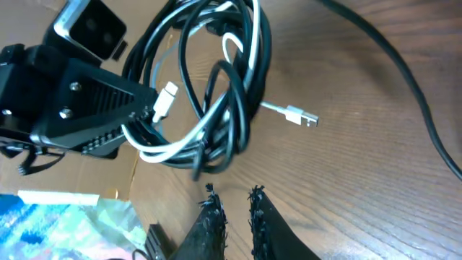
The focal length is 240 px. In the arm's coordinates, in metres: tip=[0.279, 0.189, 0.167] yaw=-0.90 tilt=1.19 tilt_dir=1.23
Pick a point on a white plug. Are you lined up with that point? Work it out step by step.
White plug: at (166, 97)
Spot straight below the gripper: (403, 233)
Offset right in the image ≈ -0.048 m
Offset up in the image ≈ 0.076 m
Image right, in the arm's axes = (cos(yaw), sin(yaw)) = (cos(-0.90), sin(-0.90)) = (0.622, -0.783)
Image up, in the arm's axes = (-sin(yaw), cos(yaw)) = (0.783, 0.622)
Move = offset right × image right + offset up × image up = -0.048 × (0.622, -0.783) + 0.076 × (0.783, 0.622) = (0.030, 0.085) m
New position = tip + move = (0.279, 0.189) + (0.030, 0.085) = (0.309, 0.274) m
Distance to move = √(0.030² + 0.085²) = 0.090 m
Lined up (within 0.02 m)? 0.090 ≥ 0.02, so no
